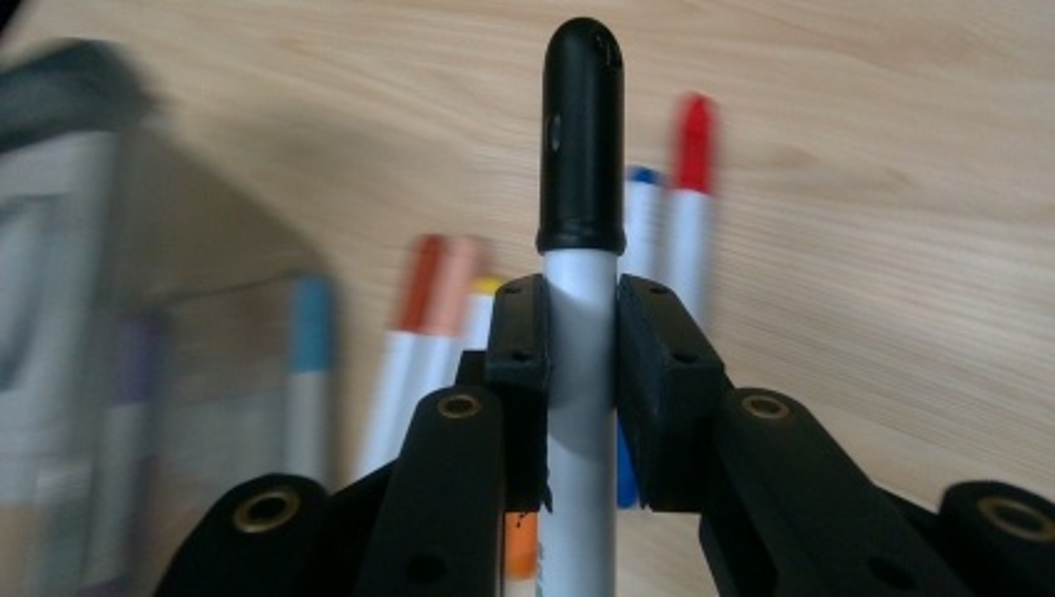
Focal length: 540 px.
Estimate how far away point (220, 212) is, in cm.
30.8
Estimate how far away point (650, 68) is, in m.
0.25
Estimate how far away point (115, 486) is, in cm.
26.3
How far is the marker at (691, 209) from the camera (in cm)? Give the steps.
Actual size ≈ 1.7 cm
Opposite edges: (669, 208), (711, 210)
Apparent size = √((711 − 669)² + (210 − 208)²) = 42 px
Distance from the camera = focal length × actual size / apparent size = 540 × 1.7 / 42 = 21.9 cm
